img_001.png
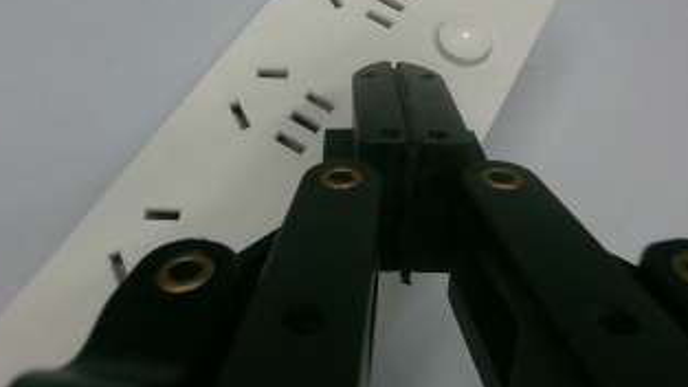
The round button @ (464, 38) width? 15 millimetres
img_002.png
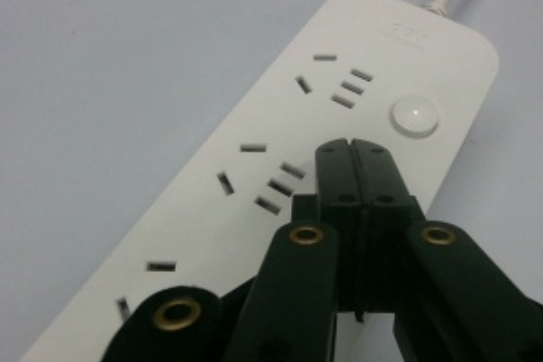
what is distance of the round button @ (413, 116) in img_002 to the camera 127 millimetres
